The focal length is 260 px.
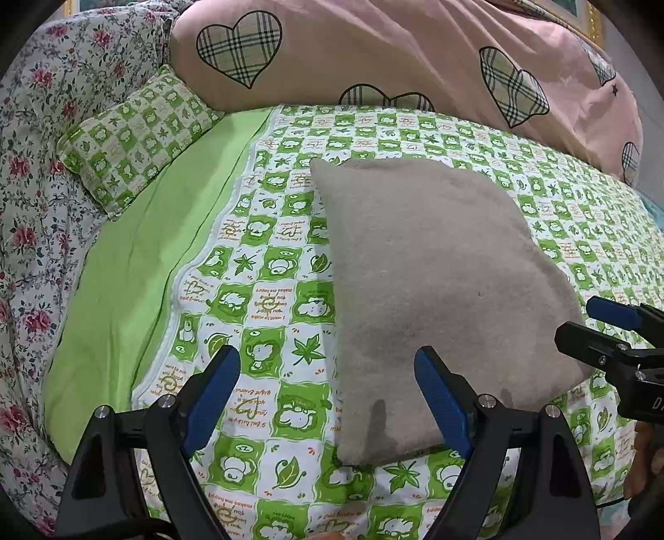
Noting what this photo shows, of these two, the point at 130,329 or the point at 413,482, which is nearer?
the point at 413,482

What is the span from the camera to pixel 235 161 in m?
0.375

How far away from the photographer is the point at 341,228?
207 mm

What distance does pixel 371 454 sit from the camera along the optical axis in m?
0.128

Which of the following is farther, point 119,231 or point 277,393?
point 119,231

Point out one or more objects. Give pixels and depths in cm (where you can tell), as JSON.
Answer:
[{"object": "plain green sheet", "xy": [137, 270], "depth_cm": 25.6}, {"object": "floral quilt", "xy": [29, 166]}, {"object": "green checked bedsheet", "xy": [266, 266], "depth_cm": 25.6}, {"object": "small green checked pillow", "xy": [137, 133], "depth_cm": 33.3}, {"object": "beige fleece garment", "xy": [432, 287], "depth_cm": 17.0}]

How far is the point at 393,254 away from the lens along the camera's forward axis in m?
0.185

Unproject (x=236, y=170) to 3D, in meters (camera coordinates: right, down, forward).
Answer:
(-0.144, -0.173, 0.363)

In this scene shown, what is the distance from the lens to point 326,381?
0.598ft

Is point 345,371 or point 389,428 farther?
point 345,371

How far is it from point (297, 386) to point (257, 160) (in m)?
0.338

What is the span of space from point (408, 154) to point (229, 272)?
31.3 centimetres

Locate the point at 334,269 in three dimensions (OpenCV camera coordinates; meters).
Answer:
(0.005, -0.007, 0.196)

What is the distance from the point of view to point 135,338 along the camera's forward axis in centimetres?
19.9

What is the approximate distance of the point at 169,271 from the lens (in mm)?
246

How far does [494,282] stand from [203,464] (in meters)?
0.265

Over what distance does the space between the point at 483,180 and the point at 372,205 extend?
17.4 centimetres

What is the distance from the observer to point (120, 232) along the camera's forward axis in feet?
1.015
